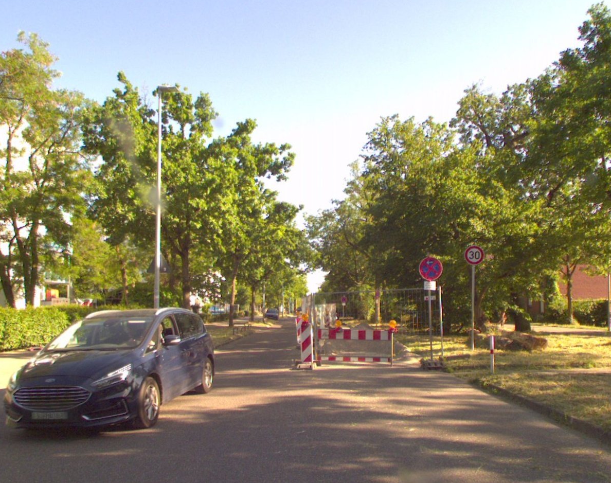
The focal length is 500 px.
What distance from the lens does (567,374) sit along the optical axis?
9.88 m

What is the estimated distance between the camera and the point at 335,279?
66.4 m

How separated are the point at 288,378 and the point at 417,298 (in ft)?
52.5

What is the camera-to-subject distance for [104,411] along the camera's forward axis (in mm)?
6141

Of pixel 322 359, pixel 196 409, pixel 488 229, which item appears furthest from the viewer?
pixel 488 229

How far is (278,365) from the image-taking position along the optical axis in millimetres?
13430

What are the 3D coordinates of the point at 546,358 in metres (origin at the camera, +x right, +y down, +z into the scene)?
(6.20, 3.01, 12.79)

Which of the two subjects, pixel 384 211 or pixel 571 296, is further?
pixel 571 296

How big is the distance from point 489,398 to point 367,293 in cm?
4256

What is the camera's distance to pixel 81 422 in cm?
659

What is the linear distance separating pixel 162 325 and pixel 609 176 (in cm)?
1524

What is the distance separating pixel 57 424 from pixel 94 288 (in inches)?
2796

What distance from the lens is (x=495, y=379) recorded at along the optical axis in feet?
31.3

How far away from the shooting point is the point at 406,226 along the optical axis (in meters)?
22.7

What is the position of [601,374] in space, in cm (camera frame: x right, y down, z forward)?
(588, 262, 985)

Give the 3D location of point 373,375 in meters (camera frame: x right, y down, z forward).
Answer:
(1.53, 3.04, 11.18)

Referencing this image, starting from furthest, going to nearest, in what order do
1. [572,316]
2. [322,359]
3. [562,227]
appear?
1. [572,316]
2. [562,227]
3. [322,359]

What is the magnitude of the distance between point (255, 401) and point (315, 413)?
4.62ft

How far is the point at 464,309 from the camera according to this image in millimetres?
24816

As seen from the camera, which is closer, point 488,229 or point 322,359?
point 322,359

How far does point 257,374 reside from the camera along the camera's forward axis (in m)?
11.8

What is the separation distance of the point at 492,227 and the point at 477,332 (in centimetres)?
466

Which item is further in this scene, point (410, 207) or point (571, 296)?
point (571, 296)
